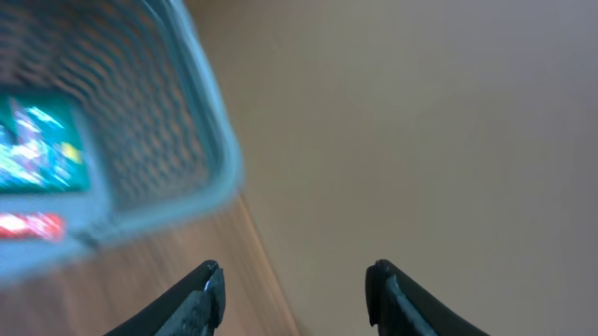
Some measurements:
in-hand camera vertical offset from the gripper's centerline to the basket at (108, 52) (centimetres; positive means up) ... +3.5
the basket at (108, 52) left/right from fingers (centimetres; use signs: + is right) ... -25.4
measured fingertip distance to the red packet at (40, 225) (centimetres) ... 43.2
